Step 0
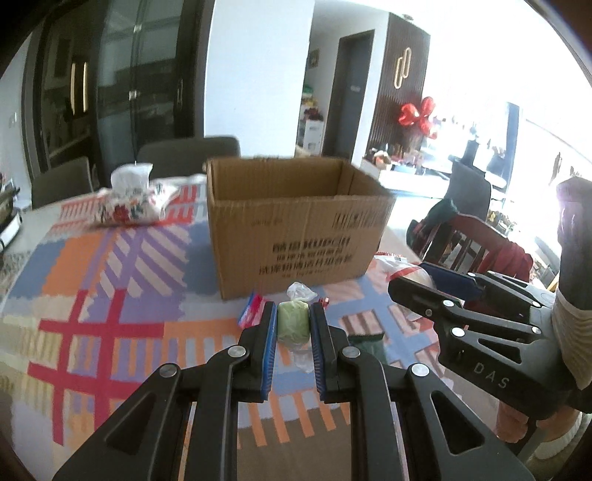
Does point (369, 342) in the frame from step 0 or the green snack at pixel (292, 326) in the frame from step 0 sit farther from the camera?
Point (369, 342) in the frame from step 0
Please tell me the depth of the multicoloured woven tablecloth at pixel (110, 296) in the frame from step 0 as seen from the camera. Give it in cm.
26.5 centimetres
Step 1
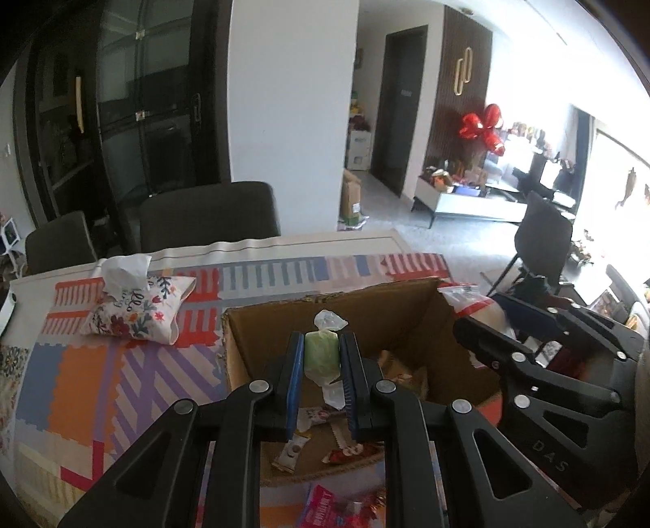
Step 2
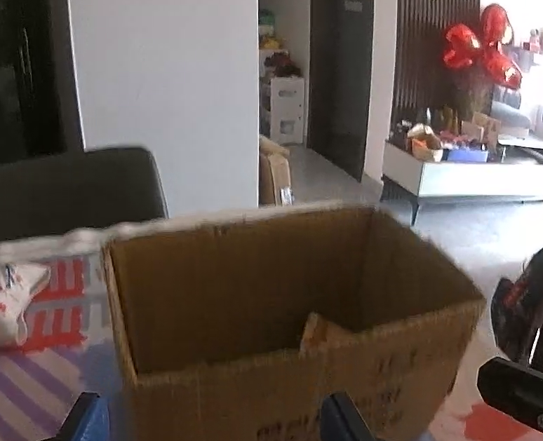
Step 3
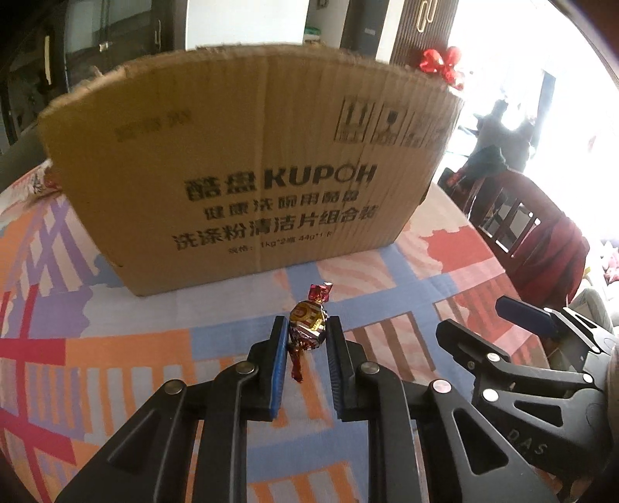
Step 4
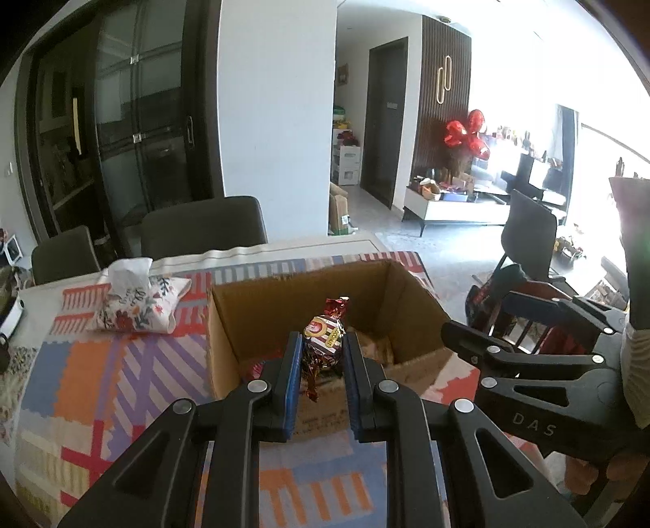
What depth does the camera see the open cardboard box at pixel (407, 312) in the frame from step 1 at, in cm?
27.8 centimetres
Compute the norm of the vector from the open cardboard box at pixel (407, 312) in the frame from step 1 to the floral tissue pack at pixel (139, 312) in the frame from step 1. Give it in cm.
37.6 centimetres
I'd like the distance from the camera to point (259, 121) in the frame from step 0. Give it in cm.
123.1 centimetres
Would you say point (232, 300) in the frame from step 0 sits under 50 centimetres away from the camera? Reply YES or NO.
YES
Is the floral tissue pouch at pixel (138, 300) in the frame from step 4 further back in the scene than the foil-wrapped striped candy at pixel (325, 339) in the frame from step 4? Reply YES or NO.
YES
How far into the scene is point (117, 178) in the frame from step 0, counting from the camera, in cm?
38.6 centimetres
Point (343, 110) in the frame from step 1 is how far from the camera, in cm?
105.0 centimetres
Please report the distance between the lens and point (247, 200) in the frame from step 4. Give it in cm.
63.7 centimetres
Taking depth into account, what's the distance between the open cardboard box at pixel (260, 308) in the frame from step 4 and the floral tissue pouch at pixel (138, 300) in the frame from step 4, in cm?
26.1 centimetres
